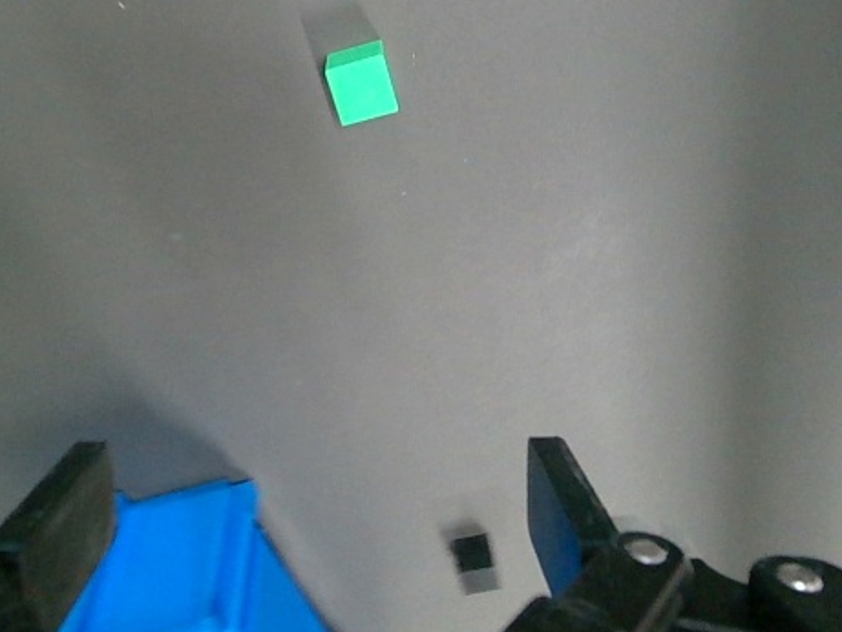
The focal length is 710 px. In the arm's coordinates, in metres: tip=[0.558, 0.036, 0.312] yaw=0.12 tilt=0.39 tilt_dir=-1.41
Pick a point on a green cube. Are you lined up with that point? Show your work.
Green cube: at (362, 81)
Where the gripper would land: (340, 101)
Offset right in the image ≈ 0.013 m
Offset up in the image ≈ 0.011 m
Image right, in the arm's axes = (cos(yaw), sin(yaw)) = (cos(0.12), sin(0.12)) = (0.993, 0.120)
Image up, in the arm's axes = (-sin(yaw), cos(yaw)) = (-0.120, 0.993)
Move = offset right × image right + offset up × image up = 0.013 × (0.993, 0.120) + 0.011 × (-0.120, 0.993) = (0.012, 0.012) m
Goal = tip + move = (0.558, 0.036) + (0.012, 0.012) = (0.570, 0.048) m
Distance to move = √(0.012² + 0.012²) = 0.017 m
Lined up (within 0.02 m)? 0.017 < 0.02, so yes
